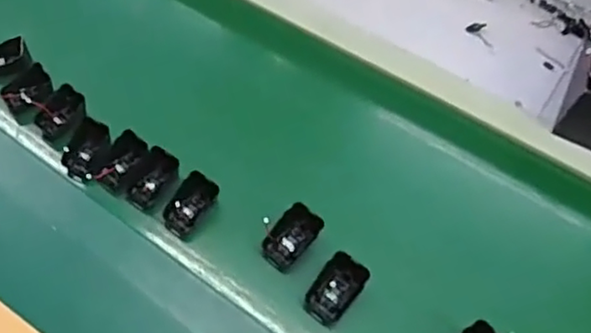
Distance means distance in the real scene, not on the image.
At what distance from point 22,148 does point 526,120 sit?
0.667 metres

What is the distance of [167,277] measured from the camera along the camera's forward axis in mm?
700

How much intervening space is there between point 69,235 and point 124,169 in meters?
0.105

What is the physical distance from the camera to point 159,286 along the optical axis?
2.282 feet

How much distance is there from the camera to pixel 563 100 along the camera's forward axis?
35.75 inches

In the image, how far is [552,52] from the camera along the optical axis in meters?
0.982

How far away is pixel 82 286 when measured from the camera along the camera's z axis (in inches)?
27.18

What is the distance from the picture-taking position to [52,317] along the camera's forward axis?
667 millimetres

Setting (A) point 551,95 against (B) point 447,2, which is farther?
(B) point 447,2

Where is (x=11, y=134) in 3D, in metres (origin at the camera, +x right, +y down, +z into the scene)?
(-0.368, -0.040, 0.764)

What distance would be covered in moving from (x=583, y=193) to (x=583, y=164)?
3.7 centimetres

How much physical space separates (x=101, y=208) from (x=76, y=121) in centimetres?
12.9

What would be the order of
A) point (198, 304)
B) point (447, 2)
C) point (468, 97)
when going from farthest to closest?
point (447, 2) → point (468, 97) → point (198, 304)

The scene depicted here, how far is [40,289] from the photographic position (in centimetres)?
68.0

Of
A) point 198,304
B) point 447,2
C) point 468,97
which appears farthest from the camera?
point 447,2

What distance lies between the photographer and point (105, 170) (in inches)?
29.98

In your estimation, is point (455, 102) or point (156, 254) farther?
point (455, 102)

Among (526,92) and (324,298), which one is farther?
(526,92)

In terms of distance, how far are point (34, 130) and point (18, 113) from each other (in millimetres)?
36

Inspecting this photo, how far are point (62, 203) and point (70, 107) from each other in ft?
0.439

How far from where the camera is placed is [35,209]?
0.728m

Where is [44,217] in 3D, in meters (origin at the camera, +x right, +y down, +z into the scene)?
(-0.302, 0.063, 0.725)

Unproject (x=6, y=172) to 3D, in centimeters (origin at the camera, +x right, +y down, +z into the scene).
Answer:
(-36.2, 1.0, 74.1)
